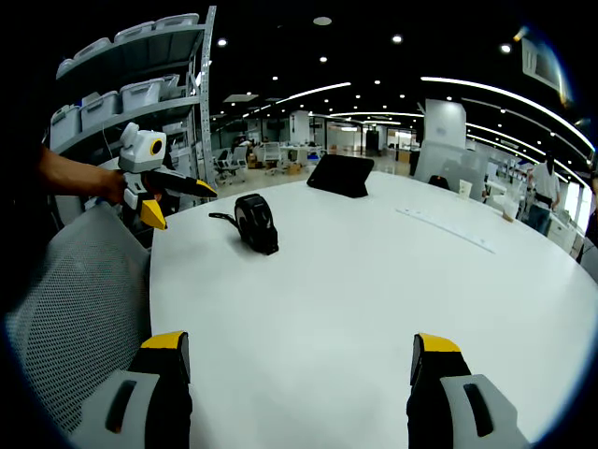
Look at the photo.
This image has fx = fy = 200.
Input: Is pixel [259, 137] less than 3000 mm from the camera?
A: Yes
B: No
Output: B: No
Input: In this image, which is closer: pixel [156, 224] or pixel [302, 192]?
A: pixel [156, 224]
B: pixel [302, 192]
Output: A: pixel [156, 224]
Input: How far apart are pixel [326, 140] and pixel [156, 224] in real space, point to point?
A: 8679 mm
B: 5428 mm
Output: B: 5428 mm
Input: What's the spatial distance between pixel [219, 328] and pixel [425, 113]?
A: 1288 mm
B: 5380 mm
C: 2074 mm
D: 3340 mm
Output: B: 5380 mm
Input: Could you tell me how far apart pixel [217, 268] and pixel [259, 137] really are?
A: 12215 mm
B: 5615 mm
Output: B: 5615 mm
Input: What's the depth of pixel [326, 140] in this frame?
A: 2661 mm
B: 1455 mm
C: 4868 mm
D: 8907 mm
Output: C: 4868 mm
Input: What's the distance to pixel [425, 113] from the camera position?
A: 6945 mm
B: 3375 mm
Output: B: 3375 mm
